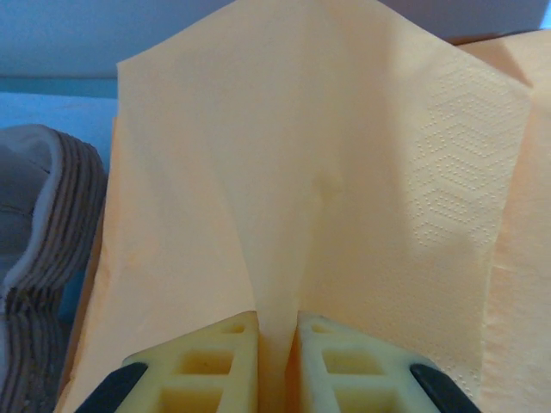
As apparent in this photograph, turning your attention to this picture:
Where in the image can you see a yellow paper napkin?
[327,172]

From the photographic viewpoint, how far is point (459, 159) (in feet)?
0.386

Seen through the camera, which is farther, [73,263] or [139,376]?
[73,263]

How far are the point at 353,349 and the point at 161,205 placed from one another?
0.119m

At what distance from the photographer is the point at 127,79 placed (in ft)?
0.590

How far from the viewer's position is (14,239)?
0.792 feet

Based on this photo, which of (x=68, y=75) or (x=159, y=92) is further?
(x=68, y=75)

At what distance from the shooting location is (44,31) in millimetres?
279

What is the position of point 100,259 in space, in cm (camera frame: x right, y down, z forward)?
(-9.2, 2.8, 17.8)

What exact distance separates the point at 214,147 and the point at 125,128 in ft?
0.197

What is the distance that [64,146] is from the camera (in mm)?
203

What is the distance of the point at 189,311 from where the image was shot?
0.145m

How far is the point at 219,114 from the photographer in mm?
155

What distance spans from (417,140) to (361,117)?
0.076 ft

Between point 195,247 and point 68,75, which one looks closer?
point 195,247

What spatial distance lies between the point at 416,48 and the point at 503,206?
2.62 inches

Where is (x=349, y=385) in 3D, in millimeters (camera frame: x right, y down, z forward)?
(13, 31, 59)

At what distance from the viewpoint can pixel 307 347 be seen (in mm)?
71
